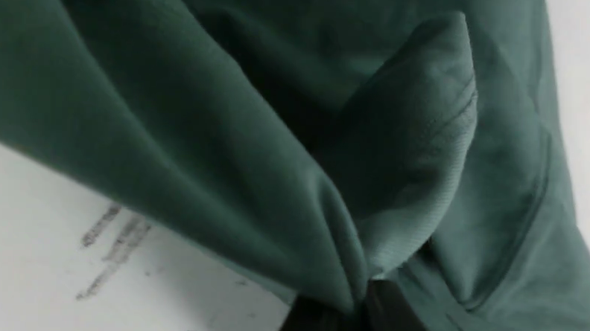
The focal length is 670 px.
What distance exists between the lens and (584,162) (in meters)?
0.287

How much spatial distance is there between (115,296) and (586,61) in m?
0.217

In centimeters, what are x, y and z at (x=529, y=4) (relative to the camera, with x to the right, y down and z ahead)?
(9.0, -6.2, 25.6)

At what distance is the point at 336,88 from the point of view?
0.836 feet

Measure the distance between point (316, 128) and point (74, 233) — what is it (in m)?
0.104

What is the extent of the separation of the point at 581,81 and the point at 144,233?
0.628ft

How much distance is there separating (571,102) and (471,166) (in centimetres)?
6.1

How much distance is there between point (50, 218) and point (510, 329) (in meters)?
0.188

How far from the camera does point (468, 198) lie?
259mm

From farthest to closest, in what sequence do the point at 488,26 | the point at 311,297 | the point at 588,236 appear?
the point at 588,236 > the point at 488,26 > the point at 311,297

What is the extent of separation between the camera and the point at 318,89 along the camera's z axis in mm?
254

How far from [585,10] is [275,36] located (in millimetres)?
131

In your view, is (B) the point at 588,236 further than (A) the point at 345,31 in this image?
Yes

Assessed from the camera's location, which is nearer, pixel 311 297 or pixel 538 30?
pixel 311 297

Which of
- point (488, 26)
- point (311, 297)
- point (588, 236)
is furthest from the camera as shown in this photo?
point (588, 236)

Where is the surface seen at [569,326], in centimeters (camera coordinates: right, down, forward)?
(11.2, 6.6, 27.3)

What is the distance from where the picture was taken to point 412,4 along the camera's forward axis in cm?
25.6

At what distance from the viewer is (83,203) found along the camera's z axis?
0.881ft

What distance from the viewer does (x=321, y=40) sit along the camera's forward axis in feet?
0.846

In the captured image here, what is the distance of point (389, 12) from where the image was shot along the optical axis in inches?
10.11

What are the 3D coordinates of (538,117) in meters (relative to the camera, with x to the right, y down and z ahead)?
(0.094, -0.019, 0.257)

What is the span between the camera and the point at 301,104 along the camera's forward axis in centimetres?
25.5
